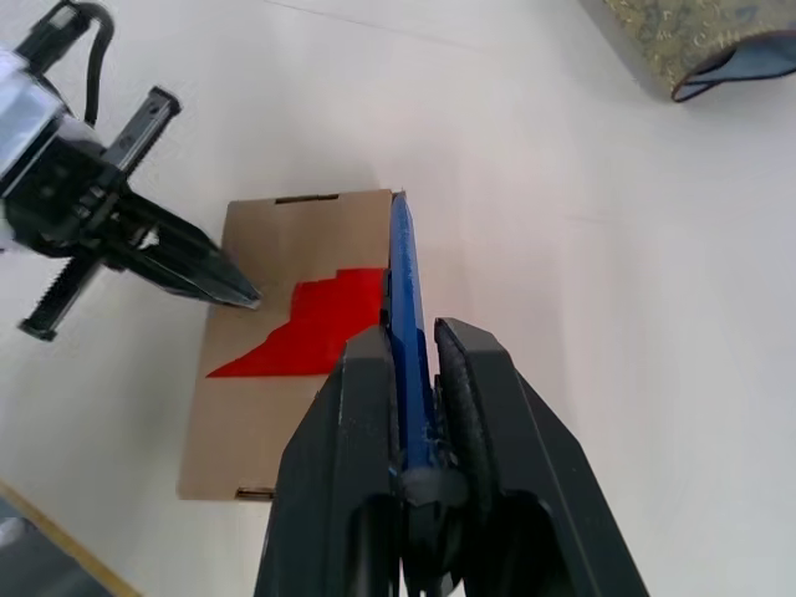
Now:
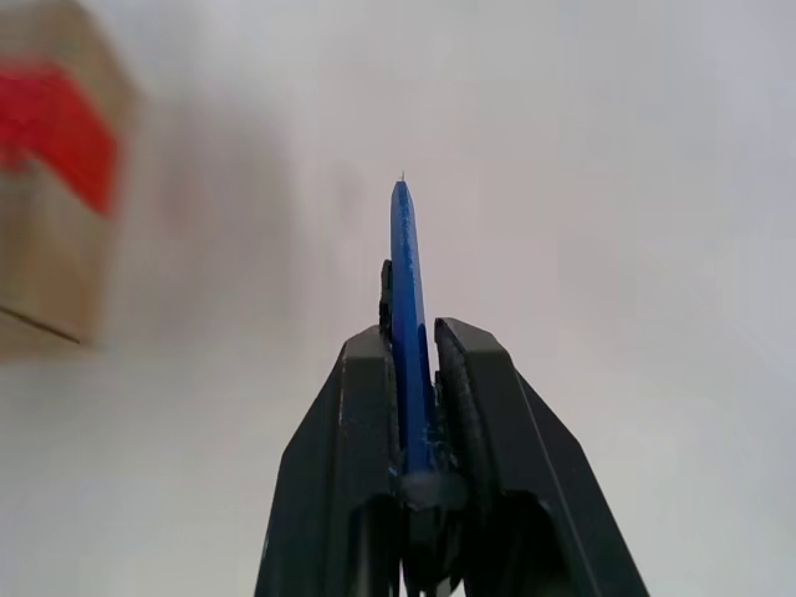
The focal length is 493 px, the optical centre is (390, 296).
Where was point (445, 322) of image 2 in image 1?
on the gripper
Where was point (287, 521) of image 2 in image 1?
on the gripper
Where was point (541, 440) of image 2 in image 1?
on the gripper
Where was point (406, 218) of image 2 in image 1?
on the gripper
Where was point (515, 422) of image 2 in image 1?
on the gripper
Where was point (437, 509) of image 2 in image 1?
on the gripper
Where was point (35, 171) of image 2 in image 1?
hidden
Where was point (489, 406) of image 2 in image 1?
on the gripper
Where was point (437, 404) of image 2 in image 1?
on the gripper
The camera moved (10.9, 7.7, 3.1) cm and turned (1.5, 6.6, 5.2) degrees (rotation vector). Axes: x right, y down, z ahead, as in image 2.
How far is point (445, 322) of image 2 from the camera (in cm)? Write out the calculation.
Same point in image 1: it moves with the camera, so can't triangulate
Depth by eye ~ 8.6 cm
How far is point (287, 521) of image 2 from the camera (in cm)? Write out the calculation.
Same point in image 1: it moves with the camera, so can't triangulate
Depth by eye ~ 5.6 cm
